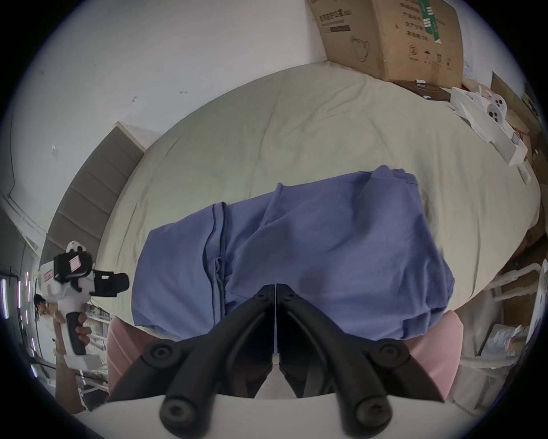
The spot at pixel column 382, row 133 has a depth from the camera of 21.7 centimeters.
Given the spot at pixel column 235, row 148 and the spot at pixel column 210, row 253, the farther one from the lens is the spot at pixel column 235, row 148.
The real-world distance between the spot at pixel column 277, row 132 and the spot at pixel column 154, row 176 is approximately 48.4 centimeters.
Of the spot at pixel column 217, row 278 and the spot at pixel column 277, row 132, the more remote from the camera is the spot at pixel column 277, row 132.
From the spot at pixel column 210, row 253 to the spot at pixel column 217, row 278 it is 3.5 centimeters.
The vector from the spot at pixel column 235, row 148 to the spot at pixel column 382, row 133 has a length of 30.2 centimeters.
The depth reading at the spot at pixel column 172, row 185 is 37.1 centimeters.
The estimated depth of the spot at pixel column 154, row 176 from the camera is 48.4 centimeters.
